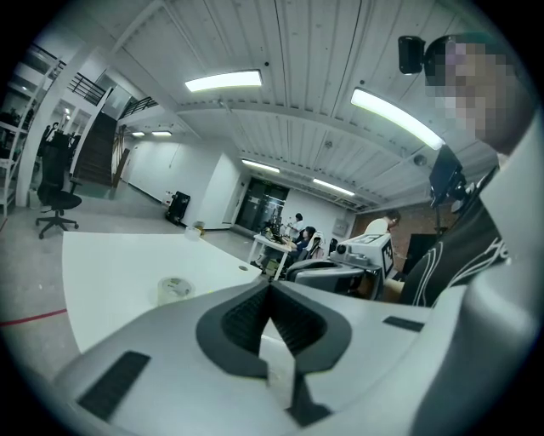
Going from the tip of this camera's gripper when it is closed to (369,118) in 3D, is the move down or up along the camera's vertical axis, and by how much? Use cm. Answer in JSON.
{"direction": "up", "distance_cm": 125.2}

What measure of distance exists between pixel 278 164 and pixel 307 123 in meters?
1.70

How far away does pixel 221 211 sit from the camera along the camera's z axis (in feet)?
11.69

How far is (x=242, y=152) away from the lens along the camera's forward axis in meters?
3.27

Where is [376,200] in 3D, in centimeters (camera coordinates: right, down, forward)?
(271.6, -44.6, 273.8)

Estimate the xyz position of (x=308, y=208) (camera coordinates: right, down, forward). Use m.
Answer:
(1.113, -0.293, 3.783)

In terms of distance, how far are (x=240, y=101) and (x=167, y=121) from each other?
2.41 m

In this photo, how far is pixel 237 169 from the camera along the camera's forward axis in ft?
11.66

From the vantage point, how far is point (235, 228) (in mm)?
4014

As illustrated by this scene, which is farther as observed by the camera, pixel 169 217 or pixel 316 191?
pixel 316 191

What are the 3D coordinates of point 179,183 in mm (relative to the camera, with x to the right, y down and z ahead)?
(-2300, -865, 2770)

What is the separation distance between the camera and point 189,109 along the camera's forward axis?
66.07 inches

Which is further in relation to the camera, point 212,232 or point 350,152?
point 212,232

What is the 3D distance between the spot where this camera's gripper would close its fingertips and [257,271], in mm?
561

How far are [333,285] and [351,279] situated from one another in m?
0.03

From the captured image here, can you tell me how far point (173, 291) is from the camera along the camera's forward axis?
0.854 feet

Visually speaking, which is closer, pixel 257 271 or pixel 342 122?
pixel 257 271

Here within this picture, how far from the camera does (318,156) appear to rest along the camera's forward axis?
7.788 feet

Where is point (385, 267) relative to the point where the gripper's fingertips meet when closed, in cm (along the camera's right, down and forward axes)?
(14.7, 1.5, 2.4)

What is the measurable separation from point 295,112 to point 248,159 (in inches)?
73.57

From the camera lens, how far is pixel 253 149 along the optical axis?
304.0 centimetres

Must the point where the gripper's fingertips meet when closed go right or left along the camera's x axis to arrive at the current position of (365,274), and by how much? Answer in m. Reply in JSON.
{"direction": "right", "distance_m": 0.112}

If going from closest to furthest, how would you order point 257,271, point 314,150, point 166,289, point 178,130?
point 166,289, point 257,271, point 314,150, point 178,130

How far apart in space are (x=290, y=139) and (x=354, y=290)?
259.6 centimetres

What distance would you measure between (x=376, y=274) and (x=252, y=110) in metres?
2.17

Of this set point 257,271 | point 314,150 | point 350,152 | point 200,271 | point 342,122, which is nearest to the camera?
point 200,271

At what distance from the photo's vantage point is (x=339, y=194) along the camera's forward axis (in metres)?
3.42
